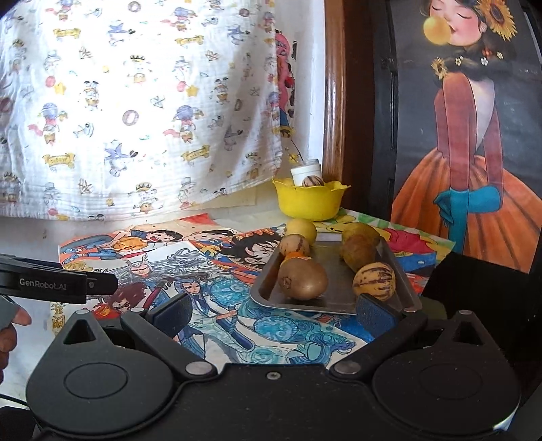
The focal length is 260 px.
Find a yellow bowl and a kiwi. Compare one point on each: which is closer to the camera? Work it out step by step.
Yellow bowl: pixel (318, 203), depth: about 62.3 cm
Kiwi: pixel (301, 279), depth: about 27.6 cm
Compare the depths: 27.6 < 62.3
Answer: kiwi
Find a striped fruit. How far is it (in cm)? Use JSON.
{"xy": [375, 279], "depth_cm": 26.4}
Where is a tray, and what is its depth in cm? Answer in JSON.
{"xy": [339, 297], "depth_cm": 30.2}
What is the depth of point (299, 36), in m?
0.675
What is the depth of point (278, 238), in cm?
53.3
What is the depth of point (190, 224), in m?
0.588
